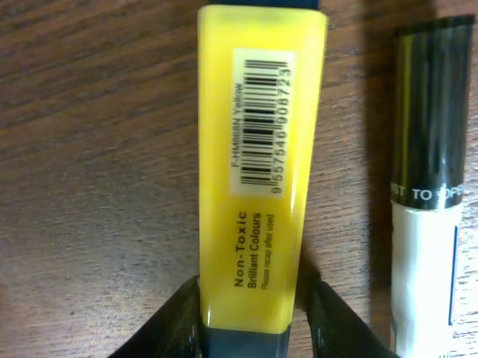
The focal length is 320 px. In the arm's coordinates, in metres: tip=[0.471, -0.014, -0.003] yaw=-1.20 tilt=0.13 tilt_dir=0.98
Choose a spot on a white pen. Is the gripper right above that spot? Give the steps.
White pen: at (433, 43)
Going straight down, the gripper lands at: (256, 296)
Offset right in the picture ≈ 0.035 m
Offset up in the picture ≈ 0.069 m
Picture right, in the arm's axes = (cos(yaw), sin(yaw)) = (cos(-1.20), sin(-1.20)) = (0.362, -0.932)
Picture up, in the arm's axes = (-sin(yaw), cos(yaw)) = (0.932, 0.362)
Move = offset right × picture right + offset up × picture up = 0.035 × (0.362, -0.932) + 0.069 × (0.932, 0.362) = (0.077, -0.008) m
Goal = tip + move = (0.471, -0.014) + (0.077, -0.008) = (0.548, -0.022) m
Distance to move = √(0.077² + (-0.008)²) = 0.077 m
Lined up (within 0.02 m)? 0.077 ≥ 0.02, so no
